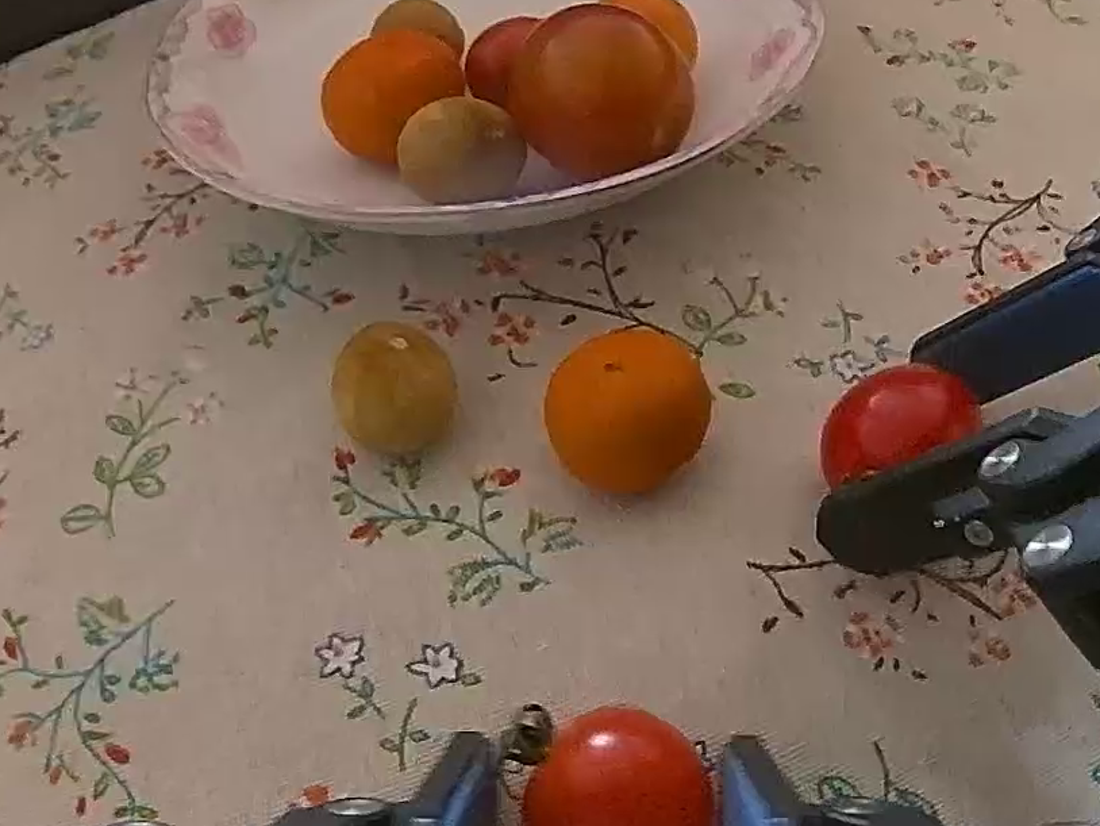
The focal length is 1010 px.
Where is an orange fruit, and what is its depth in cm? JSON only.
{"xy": [626, 410], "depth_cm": 18.3}
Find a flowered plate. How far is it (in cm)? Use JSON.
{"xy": [292, 25], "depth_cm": 27.1}
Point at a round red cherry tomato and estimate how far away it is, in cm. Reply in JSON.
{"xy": [616, 802], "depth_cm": 13.8}
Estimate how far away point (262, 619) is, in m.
0.185
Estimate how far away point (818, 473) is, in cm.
20.2
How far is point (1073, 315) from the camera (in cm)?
17.0
